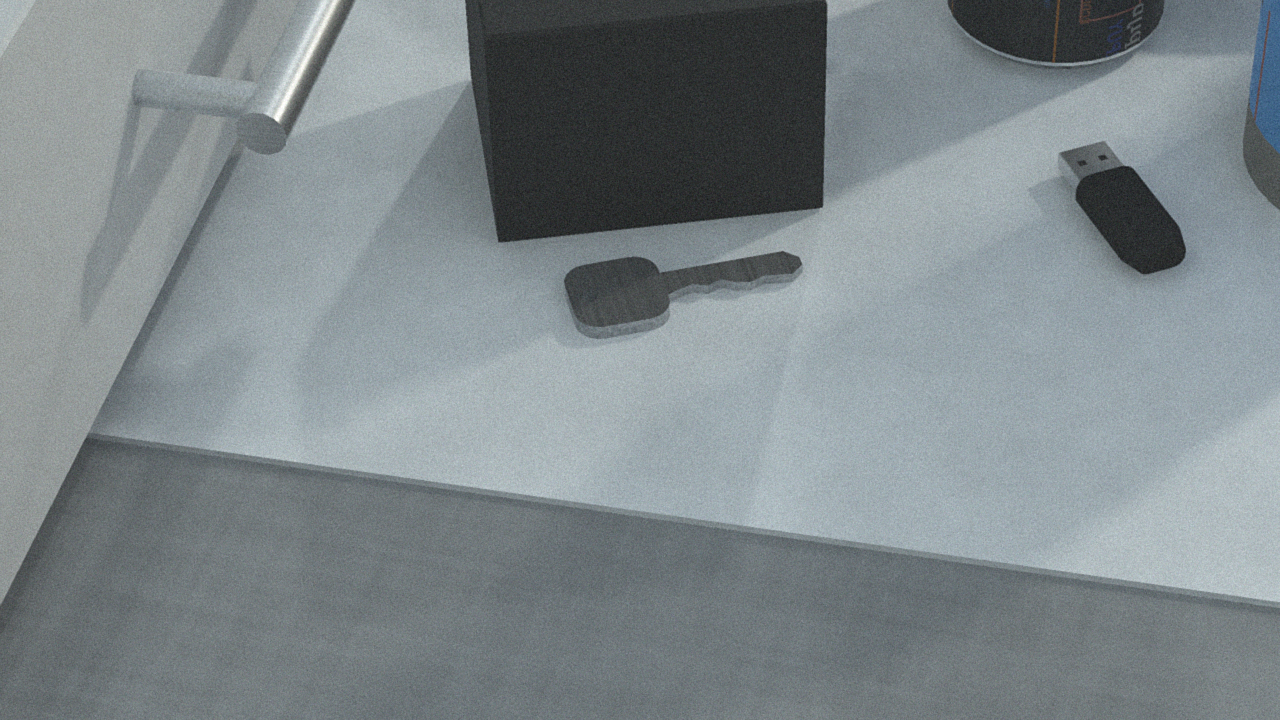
Judging by eye, the box near (x=647, y=111) is 69 cm from the camera.
Judging by eye, the key near (x=650, y=292) is 70 cm from the camera.
The distance from the camera to the plug near (x=1123, y=208) is 70 cm.
The camera's distance to the point at (x=650, y=283) comes out to 70 cm.
In this image, the depth of the point at (x=774, y=39) is roughly 69 cm.
The camera's distance to the point at (x=463, y=291) comes out to 70 cm.
The point at (x=995, y=58) sits 76 cm from the camera.
